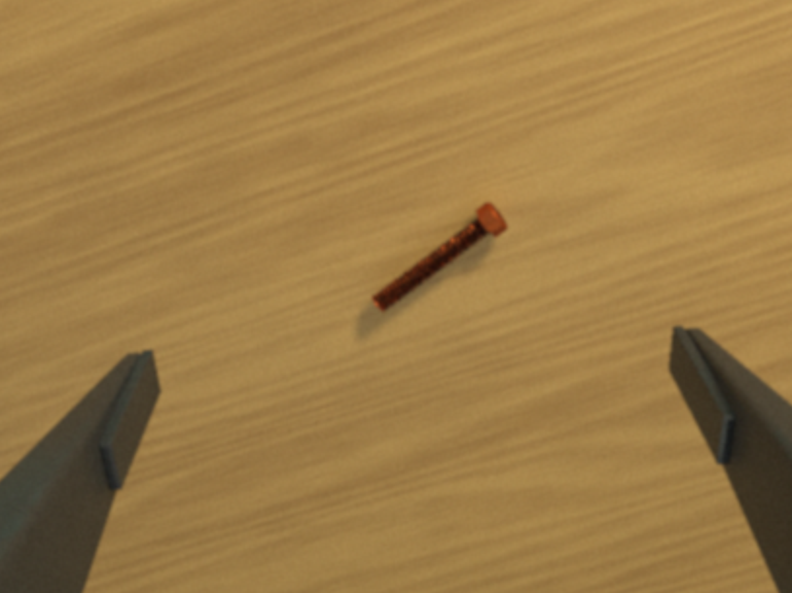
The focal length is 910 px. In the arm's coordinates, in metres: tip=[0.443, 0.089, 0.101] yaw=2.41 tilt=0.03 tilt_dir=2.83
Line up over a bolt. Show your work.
Bolt: at (442, 255)
Spot straight below the gripper: (394, 164)
Gap right in the image ≈ 0.011 m
Gap up in the image ≈ -0.025 m
Image right, in the arm's axes = (cos(yaw), sin(yaw)) = (cos(2.41), sin(2.41)) = (-0.744, 0.668)
Image up, in the arm's axes = (-sin(yaw), cos(yaw)) = (-0.668, -0.744)
Move = gap right × image right + gap up × image up = 0.011 × (-0.744, 0.668) + (-0.025) × (-0.668, -0.744) = (0.009, 0.026) m
Target = tip + move = (0.443, 0.089) + (0.009, 0.026) = (0.452, 0.115) m
Length of the move = √(0.009² + 0.026²) = 0.028 m
Lined up before moving (within 0.02 m)? 0.028 ≥ 0.02, so no
